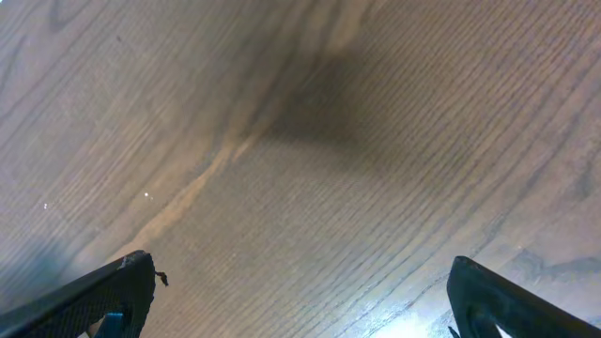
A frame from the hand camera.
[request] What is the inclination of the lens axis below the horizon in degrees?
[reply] Roughly 74 deg
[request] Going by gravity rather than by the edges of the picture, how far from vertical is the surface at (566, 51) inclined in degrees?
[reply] Roughly 90 deg
